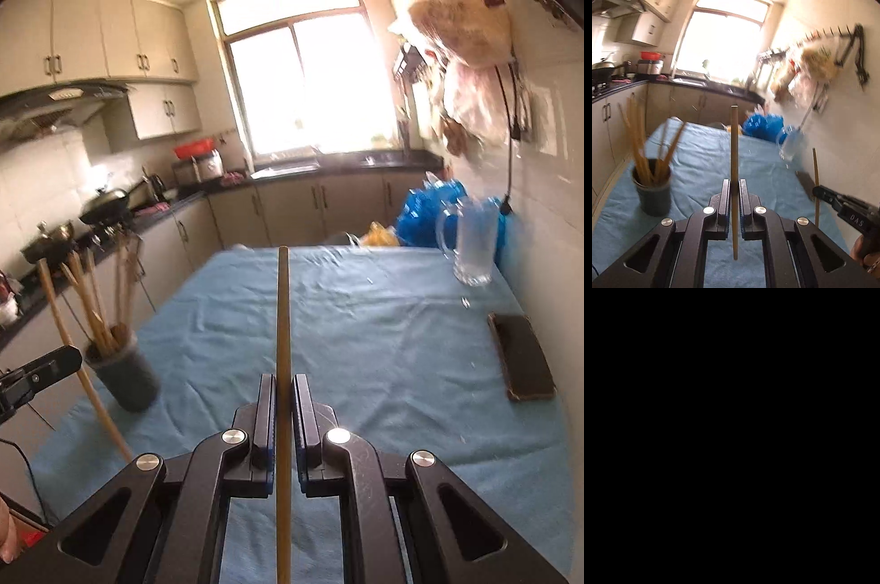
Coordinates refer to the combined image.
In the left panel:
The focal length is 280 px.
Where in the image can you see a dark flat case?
(519,355)

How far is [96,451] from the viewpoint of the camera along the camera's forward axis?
9.73 inches

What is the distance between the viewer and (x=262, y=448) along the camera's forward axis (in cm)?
7.0

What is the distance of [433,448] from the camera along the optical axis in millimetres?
217

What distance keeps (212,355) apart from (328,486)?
351 mm

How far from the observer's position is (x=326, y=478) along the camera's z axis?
0.06m

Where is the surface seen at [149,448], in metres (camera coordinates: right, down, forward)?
(-0.168, 0.183, 0.257)

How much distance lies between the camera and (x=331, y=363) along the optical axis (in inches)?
13.55

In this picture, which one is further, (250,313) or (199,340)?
(250,313)

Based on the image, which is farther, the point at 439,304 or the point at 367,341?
the point at 439,304

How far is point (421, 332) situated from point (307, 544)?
305 millimetres

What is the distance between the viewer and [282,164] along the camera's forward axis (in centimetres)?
183.5

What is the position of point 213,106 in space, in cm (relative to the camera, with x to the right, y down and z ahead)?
(-59.7, -149.1, 177.7)

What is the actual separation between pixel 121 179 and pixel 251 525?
2.02 meters

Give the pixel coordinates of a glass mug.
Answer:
(471,245)

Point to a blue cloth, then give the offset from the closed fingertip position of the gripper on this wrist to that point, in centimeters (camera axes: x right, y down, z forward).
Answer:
(374, 337), offset (12.0, 1.8, 24.4)

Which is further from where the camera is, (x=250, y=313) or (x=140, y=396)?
(x=250, y=313)

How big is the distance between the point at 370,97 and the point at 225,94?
107.9cm

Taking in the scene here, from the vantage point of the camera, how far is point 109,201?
1.11 meters

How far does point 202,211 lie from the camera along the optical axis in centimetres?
160.8
